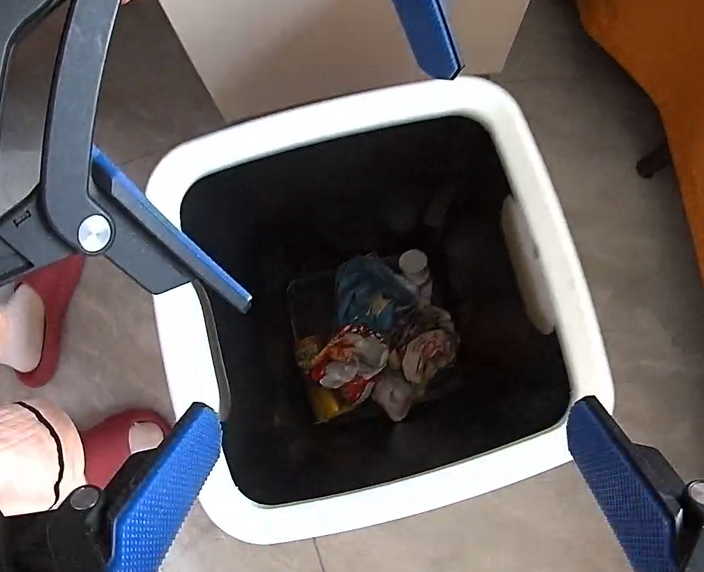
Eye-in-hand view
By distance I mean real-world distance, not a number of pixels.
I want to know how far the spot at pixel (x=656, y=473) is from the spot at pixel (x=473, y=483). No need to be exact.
13 cm
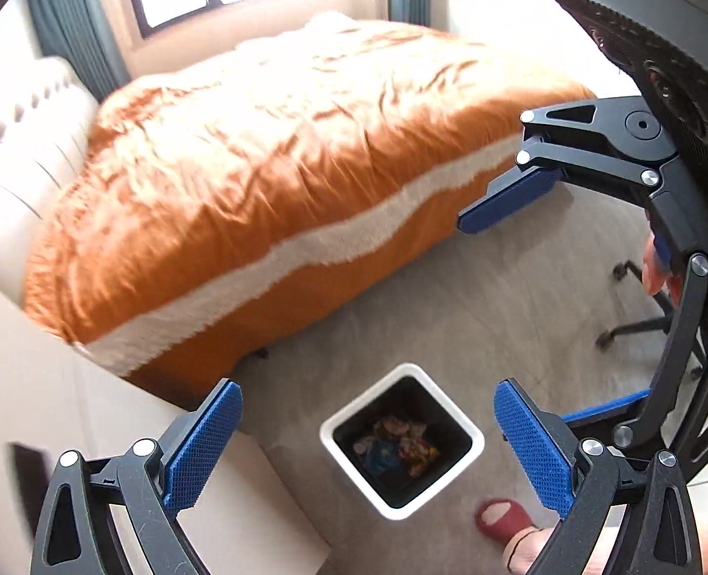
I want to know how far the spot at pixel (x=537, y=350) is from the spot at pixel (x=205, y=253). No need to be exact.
90 cm
